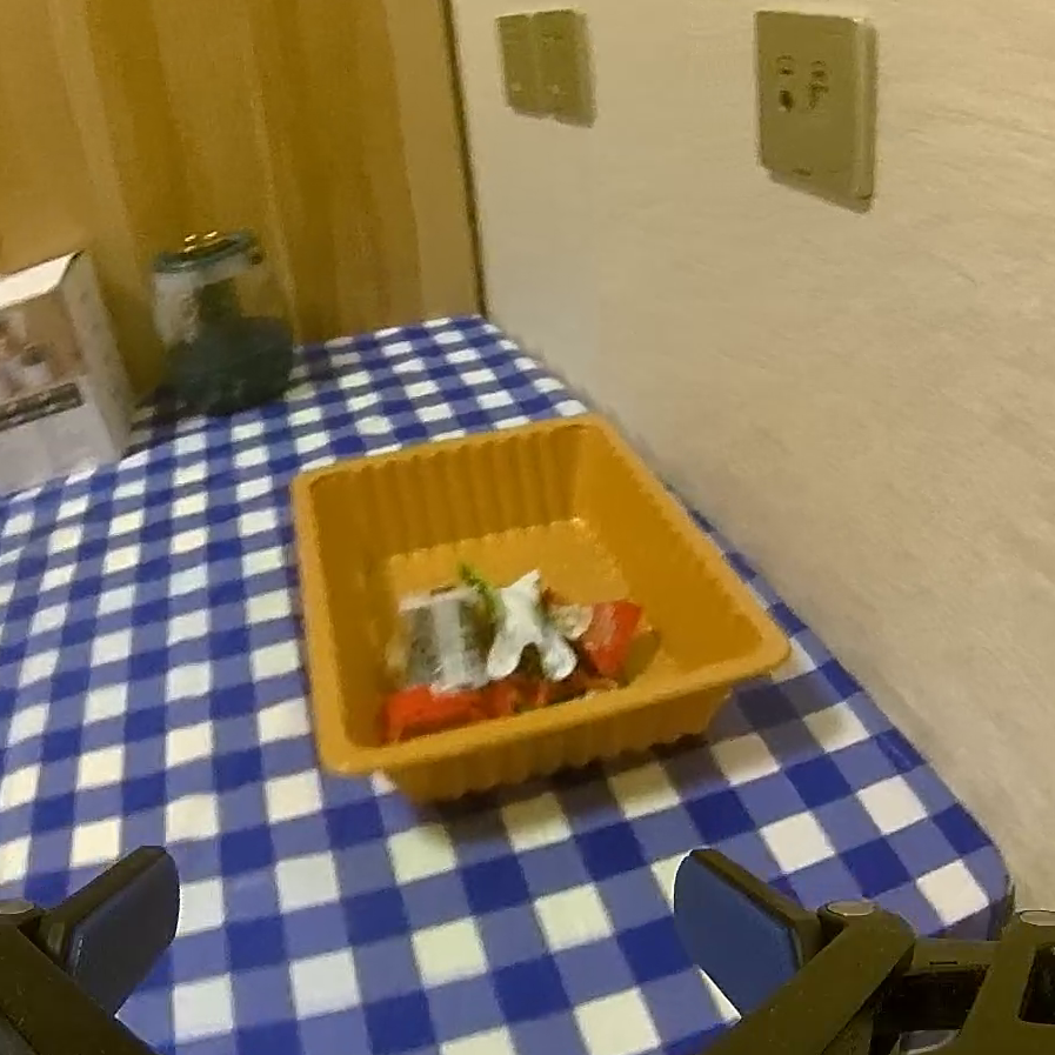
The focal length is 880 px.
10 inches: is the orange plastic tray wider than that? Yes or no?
No
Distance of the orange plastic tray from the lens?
~16.9 inches
